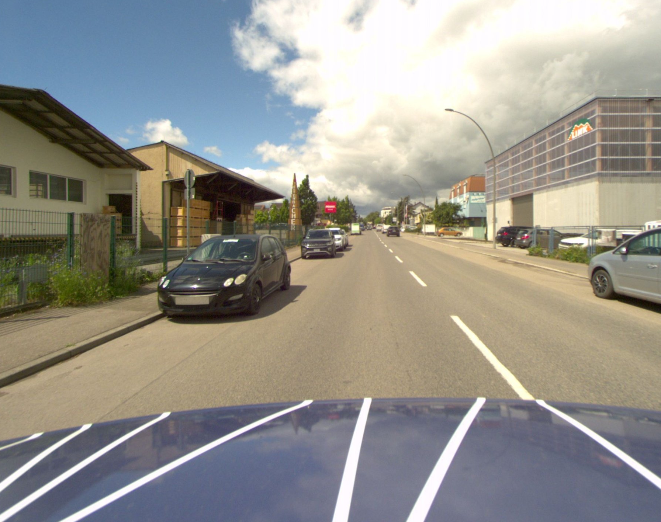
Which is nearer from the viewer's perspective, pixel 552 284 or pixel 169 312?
pixel 169 312

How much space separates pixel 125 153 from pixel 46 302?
13.8m

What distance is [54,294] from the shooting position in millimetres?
6787

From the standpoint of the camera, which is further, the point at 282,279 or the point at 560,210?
the point at 560,210

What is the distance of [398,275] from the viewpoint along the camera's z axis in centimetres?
1176

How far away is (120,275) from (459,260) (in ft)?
46.2

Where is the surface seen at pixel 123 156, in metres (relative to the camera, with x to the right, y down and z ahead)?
(-10.74, -5.61, 18.73)

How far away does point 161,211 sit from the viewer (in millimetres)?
24468

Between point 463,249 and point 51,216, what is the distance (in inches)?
976

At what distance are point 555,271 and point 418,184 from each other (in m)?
41.8

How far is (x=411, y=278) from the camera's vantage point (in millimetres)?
10852

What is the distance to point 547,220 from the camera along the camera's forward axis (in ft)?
109

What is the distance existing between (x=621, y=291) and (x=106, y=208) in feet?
74.4

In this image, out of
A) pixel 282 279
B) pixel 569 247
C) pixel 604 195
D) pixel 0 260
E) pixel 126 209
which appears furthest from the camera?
pixel 604 195

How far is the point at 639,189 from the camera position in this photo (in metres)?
24.4

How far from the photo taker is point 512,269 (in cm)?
1319

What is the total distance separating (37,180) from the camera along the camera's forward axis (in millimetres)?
20220

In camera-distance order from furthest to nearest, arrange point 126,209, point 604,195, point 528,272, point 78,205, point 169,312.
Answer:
point 604,195
point 126,209
point 78,205
point 528,272
point 169,312

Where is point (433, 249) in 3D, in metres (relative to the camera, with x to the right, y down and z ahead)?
(8.14, -0.94, 25.23)

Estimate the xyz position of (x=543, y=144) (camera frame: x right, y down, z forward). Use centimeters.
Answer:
(2342, -1269, 3319)

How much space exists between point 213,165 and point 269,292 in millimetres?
21968

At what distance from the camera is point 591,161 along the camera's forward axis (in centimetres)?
2559
